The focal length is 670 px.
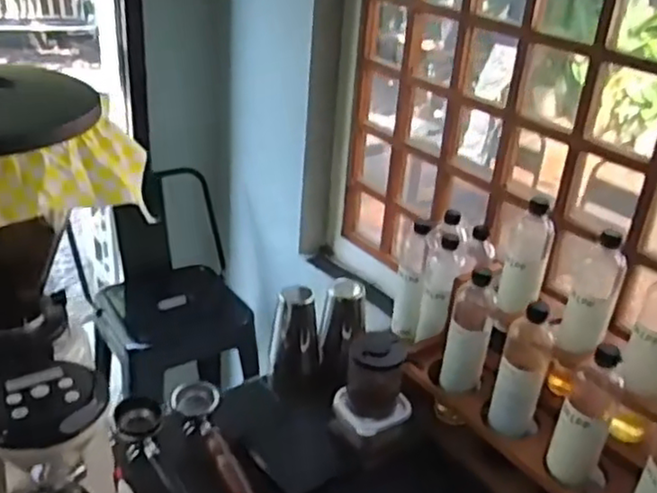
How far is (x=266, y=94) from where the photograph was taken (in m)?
1.62

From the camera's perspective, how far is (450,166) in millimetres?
1268

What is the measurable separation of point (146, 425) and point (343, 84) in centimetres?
84.8

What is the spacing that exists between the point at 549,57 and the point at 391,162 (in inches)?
18.31

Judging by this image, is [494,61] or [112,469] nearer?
[112,469]

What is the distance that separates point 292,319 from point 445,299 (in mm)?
265

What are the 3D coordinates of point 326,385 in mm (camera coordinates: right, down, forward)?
(-3, 246, 1181)

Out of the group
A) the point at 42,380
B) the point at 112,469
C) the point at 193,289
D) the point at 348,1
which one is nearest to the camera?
the point at 42,380

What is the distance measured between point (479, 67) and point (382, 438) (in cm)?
66.5

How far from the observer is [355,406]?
102.7 cm

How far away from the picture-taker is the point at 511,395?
95.0 centimetres

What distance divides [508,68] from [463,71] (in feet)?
0.36

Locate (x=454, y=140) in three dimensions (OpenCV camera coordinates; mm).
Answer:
(242, -204, 1269)

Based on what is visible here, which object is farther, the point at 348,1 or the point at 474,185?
the point at 348,1

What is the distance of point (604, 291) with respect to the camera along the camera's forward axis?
0.99 m

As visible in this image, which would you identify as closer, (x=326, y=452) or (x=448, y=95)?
(x=326, y=452)

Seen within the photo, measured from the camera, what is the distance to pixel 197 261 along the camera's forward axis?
1.78m

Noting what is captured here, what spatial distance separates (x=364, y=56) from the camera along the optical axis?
141.9cm

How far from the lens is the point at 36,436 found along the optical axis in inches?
23.92

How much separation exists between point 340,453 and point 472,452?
207 mm

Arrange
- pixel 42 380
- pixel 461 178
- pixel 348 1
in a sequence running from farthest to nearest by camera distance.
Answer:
pixel 348 1 → pixel 461 178 → pixel 42 380

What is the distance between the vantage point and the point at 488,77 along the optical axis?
1.16 meters

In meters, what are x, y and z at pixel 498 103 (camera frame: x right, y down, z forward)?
(0.299, -0.253, 1.154)
